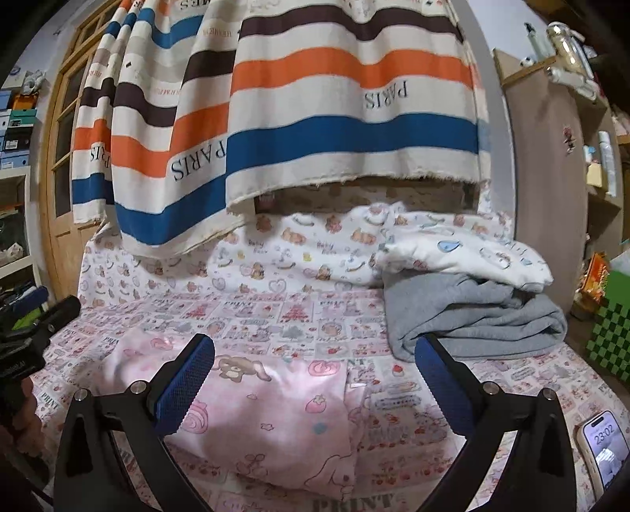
Along the camera's viewing axis, the white printed pillow @ [468, 252] is 248 mm out.
The distance from the camera to the striped curtain @ [315, 110] is 322 mm.
Straight-line distance, the pink pants @ [275, 417] to the striped curtain @ [315, 110]: 392 mm.
The direct distance between the spot at pixel [178, 332] and the white printed pillow @ [468, 252] works out to 412 mm.
Of the two, the patterned bed sheet @ [275, 310] and the folded grey garment @ [472, 315], the farther is the patterned bed sheet.
As for the pink pants @ [275, 417] and the spot at pixel [391, 117], the farther away is the spot at pixel [391, 117].
